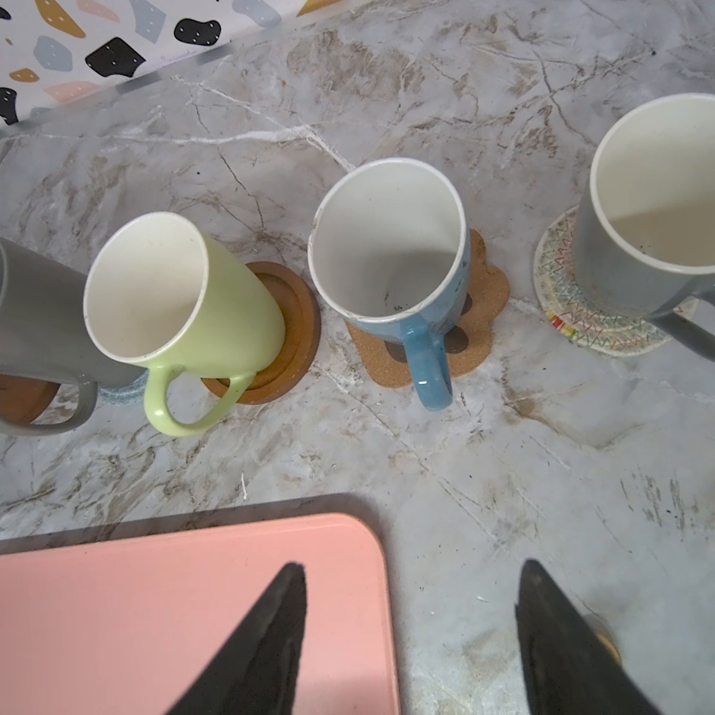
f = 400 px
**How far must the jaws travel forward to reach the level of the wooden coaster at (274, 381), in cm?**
20.4

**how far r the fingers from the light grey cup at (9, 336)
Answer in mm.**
286

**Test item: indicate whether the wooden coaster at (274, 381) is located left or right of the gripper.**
left

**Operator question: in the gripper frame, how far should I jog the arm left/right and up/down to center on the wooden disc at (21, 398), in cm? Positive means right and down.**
[-34.6, 10.8]

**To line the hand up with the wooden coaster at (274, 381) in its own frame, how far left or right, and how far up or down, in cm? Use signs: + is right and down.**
[-10.0, 6.7]

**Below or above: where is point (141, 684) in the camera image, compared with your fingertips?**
below

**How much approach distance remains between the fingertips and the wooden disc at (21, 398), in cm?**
24.7

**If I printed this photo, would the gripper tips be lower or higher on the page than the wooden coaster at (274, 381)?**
lower

